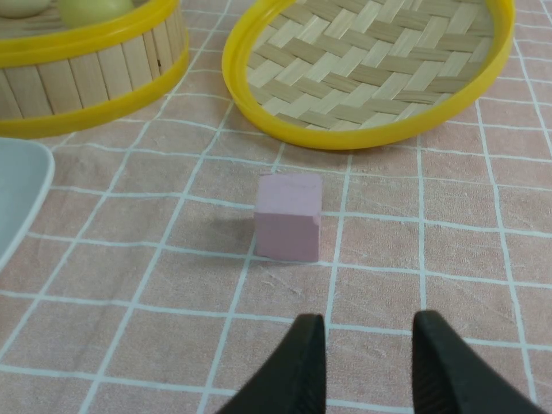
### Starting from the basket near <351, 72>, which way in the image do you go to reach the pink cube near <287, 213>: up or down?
down

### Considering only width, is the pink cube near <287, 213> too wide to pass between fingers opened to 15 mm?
yes

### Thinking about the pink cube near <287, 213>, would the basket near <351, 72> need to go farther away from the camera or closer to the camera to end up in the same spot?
closer

